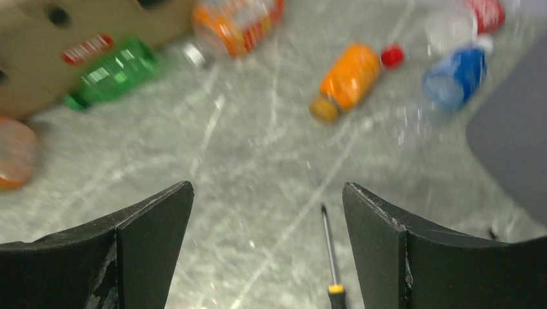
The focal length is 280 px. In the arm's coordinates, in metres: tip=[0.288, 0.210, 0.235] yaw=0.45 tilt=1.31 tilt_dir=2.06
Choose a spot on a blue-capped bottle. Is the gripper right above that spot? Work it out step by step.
Blue-capped bottle: at (453, 80)
Where the gripper would land: (298, 243)
Error right in the image ≈ 0.212 m
Error up in the image ≈ 0.196 m
Image right, in the arm's axes = (cos(yaw), sin(yaw)) = (cos(0.45), sin(0.45)) = (0.900, 0.435)
Image up, in the arm's axes = (-sin(yaw), cos(yaw)) = (-0.435, 0.900)
Move = error right × image right + error up × image up = 0.212 × (0.900, 0.435) + 0.196 × (-0.435, 0.900) = (0.106, 0.269) m
Target = tip + move = (0.288, 0.210) + (0.106, 0.269) = (0.394, 0.479) m
Distance to move = √(0.106² + 0.269²) = 0.289 m
Lined up (within 0.02 m)? 0.289 ≥ 0.02, so no
